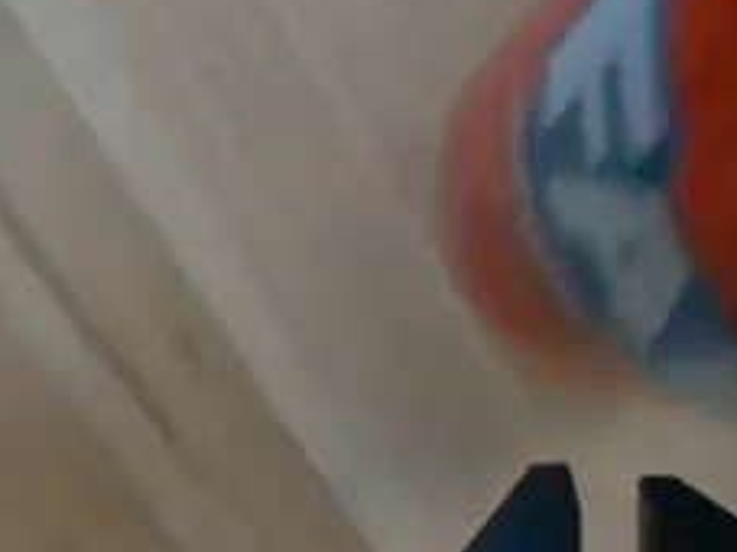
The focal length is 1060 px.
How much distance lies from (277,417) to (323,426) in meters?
0.045

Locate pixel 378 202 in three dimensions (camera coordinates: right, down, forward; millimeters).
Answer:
(2, -12, 176)

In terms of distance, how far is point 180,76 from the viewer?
17.3 centimetres

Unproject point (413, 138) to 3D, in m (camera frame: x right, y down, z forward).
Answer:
(0.008, -0.023, 0.177)

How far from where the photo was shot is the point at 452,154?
17.7cm

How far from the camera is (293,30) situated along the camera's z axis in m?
0.175

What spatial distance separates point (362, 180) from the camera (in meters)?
0.176

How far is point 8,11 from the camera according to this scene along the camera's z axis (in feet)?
0.703

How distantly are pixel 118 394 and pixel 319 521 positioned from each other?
1.85 inches

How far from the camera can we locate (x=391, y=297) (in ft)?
0.576

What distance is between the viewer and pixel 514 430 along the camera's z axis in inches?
6.98

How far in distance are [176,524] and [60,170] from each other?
2.85 inches

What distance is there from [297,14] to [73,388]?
87 mm

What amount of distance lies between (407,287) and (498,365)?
0.80 inches

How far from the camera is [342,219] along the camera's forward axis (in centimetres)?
17.5

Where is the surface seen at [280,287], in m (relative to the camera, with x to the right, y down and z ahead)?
(-0.013, 0.002, 0.174)

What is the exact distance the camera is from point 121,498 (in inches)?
8.42

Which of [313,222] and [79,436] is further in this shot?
[79,436]

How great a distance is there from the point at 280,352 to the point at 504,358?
0.037 meters
